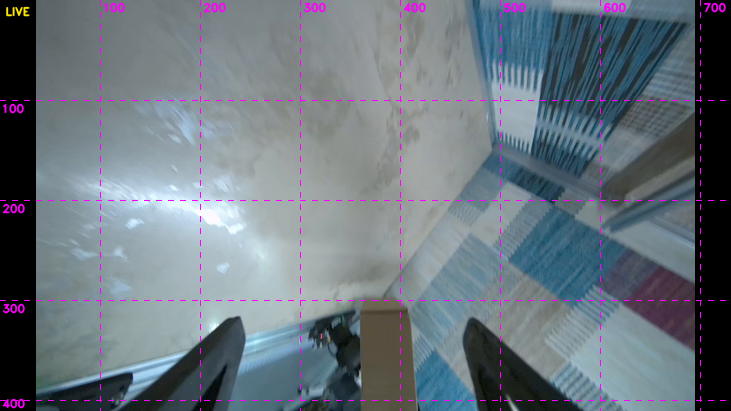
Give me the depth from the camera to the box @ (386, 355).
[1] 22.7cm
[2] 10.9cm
1

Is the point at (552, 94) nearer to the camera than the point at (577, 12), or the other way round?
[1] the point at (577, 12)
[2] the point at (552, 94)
1

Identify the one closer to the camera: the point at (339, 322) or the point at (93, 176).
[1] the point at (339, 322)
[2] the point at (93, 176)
2

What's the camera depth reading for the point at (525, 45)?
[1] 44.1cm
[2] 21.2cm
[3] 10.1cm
1

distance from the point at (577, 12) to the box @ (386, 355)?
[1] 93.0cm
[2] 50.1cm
2

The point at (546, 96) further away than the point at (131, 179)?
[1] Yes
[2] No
1

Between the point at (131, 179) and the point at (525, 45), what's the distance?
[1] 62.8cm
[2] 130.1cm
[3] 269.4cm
1

